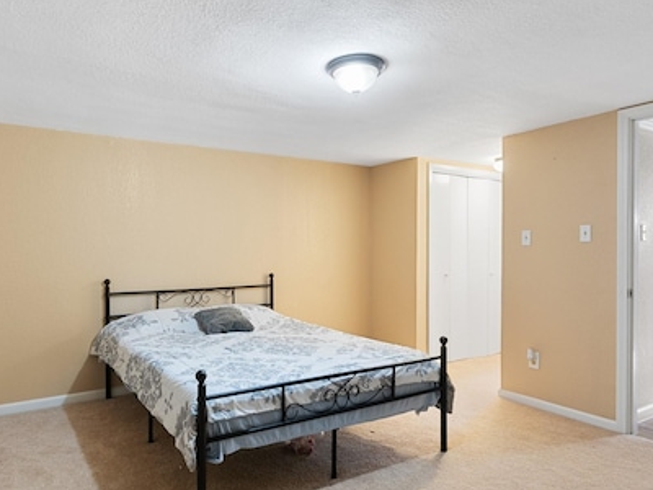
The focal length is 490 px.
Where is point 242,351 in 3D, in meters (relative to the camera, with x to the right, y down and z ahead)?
(-0.57, 0.71, 3.20)

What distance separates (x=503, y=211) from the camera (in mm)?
4284

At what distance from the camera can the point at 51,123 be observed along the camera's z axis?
11.7 feet

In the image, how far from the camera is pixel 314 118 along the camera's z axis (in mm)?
3621

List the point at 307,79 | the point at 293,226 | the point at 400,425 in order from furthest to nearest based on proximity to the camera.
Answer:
the point at 293,226
the point at 400,425
the point at 307,79

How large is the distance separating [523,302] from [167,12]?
344 centimetres

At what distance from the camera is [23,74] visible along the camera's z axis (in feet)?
8.52

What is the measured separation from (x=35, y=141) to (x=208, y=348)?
216 centimetres

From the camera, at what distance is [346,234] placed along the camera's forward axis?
18.0ft

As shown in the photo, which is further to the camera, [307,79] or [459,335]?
[459,335]

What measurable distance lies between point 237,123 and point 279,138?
582mm

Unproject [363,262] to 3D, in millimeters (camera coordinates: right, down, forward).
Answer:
(402, 199, 5644)

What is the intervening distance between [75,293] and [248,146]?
1.97 meters

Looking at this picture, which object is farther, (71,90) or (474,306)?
(474,306)

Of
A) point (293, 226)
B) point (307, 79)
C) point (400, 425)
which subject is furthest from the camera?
point (293, 226)

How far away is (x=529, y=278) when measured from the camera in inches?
161

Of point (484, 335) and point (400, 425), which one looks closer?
point (400, 425)

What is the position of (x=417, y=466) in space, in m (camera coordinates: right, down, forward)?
(0.51, 1.28, 2.86)

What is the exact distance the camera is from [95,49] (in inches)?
91.0

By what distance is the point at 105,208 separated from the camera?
13.1 ft

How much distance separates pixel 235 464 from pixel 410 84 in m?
2.45

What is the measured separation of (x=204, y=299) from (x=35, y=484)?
2.17m

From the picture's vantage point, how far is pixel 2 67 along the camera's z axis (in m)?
2.49
